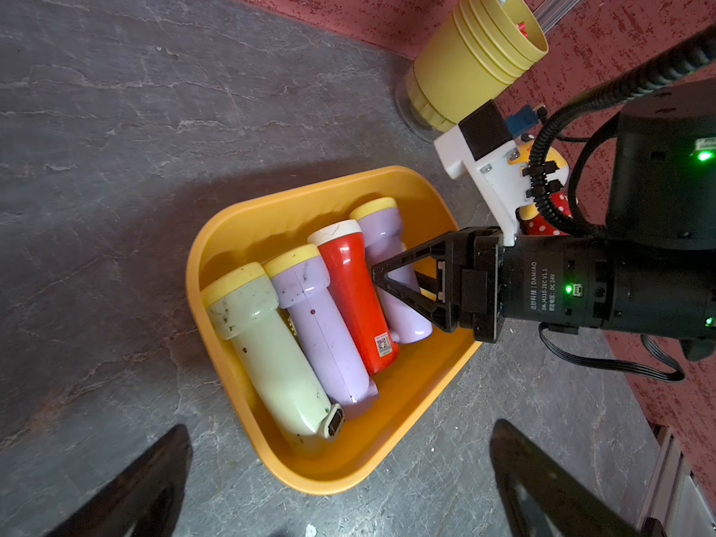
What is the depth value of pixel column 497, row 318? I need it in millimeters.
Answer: About 199 millimeters
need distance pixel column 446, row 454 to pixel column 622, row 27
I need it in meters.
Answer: About 0.697 meters
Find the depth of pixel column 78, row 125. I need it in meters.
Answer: About 0.201 meters
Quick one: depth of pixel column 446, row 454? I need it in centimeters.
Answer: About 28.5 centimeters
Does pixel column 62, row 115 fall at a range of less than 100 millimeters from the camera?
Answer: No
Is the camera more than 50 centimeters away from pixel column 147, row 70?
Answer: No
